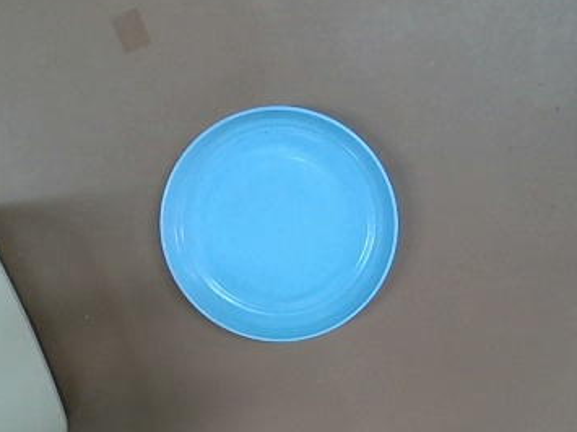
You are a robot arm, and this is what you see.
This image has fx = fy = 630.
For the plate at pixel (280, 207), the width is 19.9 centimeters.
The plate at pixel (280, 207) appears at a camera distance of 53.7 centimeters.
